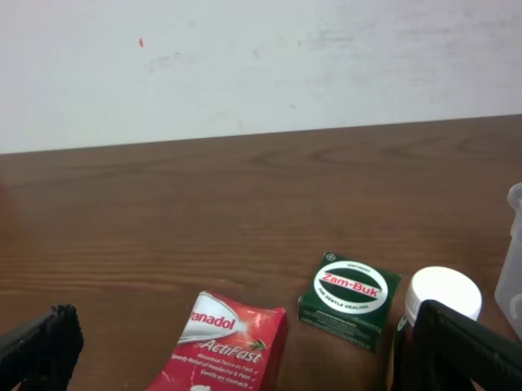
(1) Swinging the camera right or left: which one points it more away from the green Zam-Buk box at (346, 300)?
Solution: left
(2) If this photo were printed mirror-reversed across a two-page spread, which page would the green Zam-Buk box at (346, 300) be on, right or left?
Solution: left
